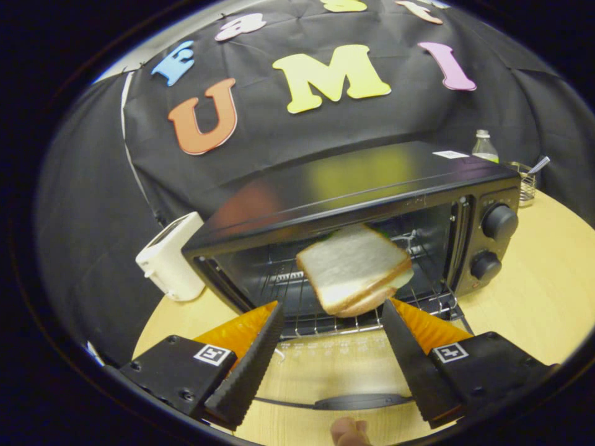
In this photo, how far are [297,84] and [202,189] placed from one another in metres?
0.539

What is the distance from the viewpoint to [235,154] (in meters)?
0.625

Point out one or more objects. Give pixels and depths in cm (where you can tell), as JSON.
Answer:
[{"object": "wire holder", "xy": [526, 183]}, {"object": "wire rack", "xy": [325, 319]}, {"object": "sandwich", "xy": [356, 269], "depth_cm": 19.7}, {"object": "clear bottle", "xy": [484, 147]}, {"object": "white pop-up toaster", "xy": [170, 263], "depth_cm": 35.0}, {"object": "toaster oven", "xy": [365, 210], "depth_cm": 12.7}]

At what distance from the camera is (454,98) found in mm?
384

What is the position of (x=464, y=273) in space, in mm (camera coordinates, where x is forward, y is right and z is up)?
(148, 173, -62)

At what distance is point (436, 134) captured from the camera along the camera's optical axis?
18.73 inches

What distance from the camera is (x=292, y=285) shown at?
28.7 cm

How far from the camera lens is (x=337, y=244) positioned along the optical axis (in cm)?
24.2

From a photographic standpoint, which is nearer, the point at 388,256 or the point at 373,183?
the point at 373,183

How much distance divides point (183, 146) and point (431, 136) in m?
0.893

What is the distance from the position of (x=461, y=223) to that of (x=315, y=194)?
0.133 m

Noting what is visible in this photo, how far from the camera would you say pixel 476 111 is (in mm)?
376

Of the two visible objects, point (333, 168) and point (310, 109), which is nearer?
point (333, 168)

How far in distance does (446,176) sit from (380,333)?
223mm

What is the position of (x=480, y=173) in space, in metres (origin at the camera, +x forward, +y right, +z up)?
(0.109, 0.149, 0.051)

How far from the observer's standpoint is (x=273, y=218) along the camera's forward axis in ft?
0.508

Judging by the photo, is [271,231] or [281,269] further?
[281,269]

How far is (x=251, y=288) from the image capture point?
236mm
